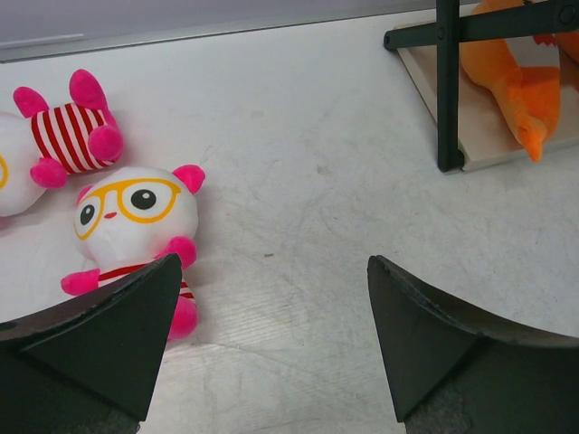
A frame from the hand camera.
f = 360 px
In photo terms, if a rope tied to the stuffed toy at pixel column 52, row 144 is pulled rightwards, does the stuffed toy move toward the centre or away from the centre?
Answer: toward the centre
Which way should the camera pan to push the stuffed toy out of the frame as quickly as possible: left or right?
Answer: right
